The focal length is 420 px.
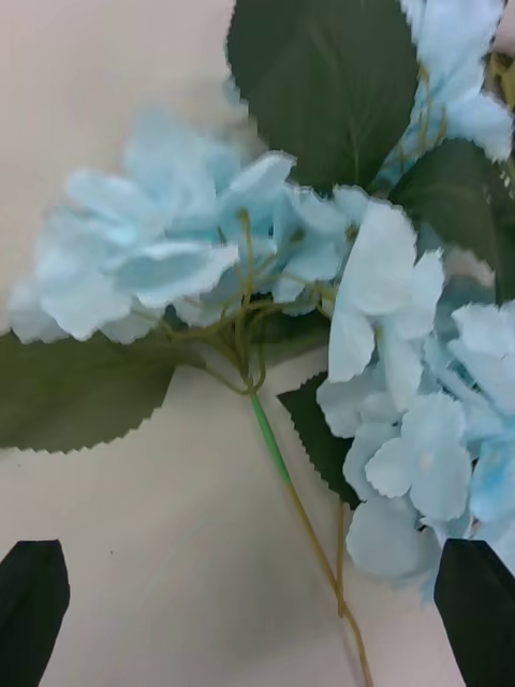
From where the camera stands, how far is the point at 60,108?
196 millimetres

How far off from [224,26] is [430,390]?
8.66 inches

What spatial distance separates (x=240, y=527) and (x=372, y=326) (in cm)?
12.7

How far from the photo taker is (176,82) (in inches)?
8.52

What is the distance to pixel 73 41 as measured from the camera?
0.20 meters

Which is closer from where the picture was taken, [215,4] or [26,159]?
[26,159]

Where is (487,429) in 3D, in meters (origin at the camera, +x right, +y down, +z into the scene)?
(0.094, 0.035, 0.170)

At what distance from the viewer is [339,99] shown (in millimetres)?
168

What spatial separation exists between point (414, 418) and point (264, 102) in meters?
0.14

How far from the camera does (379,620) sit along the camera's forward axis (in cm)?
24.2

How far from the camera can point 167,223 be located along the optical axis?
12.9 cm

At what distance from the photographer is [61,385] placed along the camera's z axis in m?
0.18

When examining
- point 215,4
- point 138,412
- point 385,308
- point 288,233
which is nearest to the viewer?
point 385,308

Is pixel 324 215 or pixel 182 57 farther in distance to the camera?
pixel 182 57

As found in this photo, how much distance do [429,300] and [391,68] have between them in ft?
0.34

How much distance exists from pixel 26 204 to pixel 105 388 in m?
0.09

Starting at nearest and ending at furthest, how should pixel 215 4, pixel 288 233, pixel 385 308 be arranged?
1. pixel 385 308
2. pixel 288 233
3. pixel 215 4

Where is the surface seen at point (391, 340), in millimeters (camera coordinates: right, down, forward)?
(51, -1, 157)

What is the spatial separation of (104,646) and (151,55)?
0.942 ft

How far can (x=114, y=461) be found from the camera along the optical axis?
19.6 cm

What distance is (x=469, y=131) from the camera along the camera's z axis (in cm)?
21.5

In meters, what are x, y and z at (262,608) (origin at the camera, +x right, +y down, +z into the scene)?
(0.004, 0.138, 0.217)

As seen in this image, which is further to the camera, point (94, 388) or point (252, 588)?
point (252, 588)
